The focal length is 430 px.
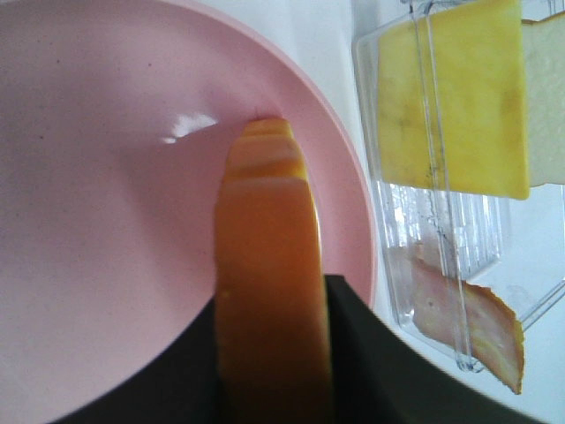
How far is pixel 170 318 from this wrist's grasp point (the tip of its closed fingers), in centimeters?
7.7

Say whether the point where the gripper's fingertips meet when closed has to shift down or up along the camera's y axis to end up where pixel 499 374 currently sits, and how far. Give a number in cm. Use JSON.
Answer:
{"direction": "down", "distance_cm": 5.2}

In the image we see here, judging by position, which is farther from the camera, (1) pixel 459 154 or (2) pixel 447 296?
(2) pixel 447 296

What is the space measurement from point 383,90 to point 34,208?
6.47 inches

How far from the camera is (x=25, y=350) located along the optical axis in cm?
15.1

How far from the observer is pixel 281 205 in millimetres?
78

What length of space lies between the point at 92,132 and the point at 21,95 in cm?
2.4

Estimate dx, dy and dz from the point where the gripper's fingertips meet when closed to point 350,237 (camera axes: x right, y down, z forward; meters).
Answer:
(0.034, -0.010, 0.089)

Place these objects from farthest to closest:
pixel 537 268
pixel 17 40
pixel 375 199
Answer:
pixel 537 268, pixel 375 199, pixel 17 40

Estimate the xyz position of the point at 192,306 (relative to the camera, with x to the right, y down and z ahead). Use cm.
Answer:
(-3.7, 4.8, 18.5)

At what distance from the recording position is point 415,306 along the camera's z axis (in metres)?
0.251

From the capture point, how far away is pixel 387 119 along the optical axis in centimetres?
22.5

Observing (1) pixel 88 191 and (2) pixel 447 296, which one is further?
(2) pixel 447 296

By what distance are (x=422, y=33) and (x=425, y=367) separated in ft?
0.514

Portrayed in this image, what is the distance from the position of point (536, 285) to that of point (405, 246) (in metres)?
0.116

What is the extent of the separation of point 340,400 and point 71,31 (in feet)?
0.439

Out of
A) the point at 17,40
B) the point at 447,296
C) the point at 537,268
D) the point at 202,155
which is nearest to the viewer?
the point at 17,40

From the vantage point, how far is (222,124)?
18.3cm

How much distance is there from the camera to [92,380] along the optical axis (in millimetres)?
164

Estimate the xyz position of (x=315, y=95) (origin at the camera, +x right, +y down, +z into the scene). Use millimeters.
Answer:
(14, -40, 180)

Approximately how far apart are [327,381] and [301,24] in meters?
0.177

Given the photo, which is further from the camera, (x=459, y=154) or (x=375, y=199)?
(x=375, y=199)

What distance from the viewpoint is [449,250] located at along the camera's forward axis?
211 mm

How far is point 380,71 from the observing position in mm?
221

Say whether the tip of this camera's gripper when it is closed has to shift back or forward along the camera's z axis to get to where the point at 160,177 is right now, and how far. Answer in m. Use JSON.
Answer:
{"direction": "forward", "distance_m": 0.052}

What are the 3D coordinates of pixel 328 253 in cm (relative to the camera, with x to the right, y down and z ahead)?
(2.4, 3.0, 21.5)

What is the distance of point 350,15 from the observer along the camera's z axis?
228 mm
